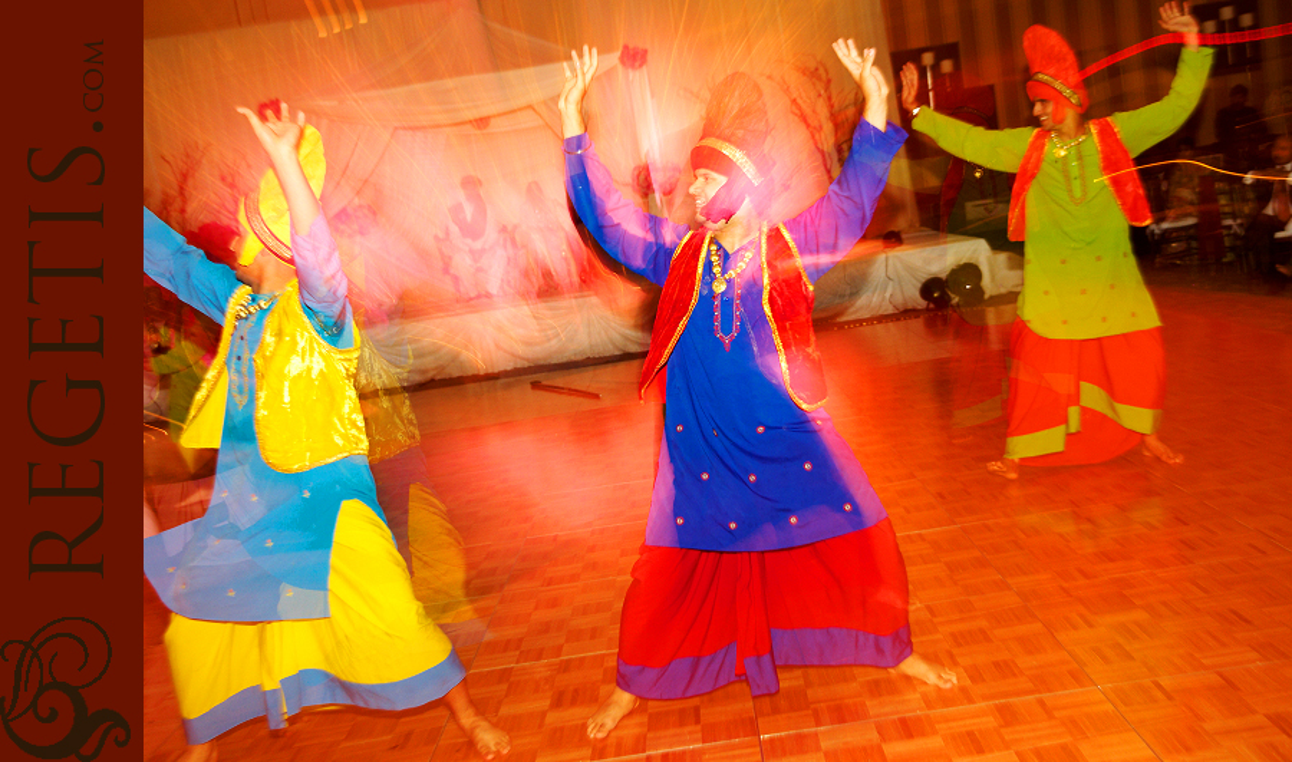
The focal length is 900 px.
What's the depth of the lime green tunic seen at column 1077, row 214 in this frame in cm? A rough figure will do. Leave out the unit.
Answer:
378
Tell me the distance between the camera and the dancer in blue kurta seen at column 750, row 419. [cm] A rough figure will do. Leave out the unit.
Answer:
249
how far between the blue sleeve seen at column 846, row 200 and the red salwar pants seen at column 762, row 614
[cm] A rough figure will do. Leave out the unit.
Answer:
118
